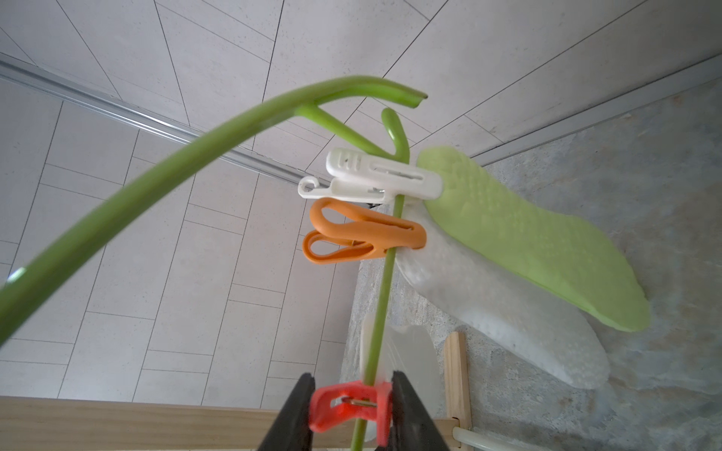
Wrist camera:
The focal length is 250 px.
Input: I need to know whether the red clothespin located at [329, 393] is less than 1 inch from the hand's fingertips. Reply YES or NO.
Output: YES
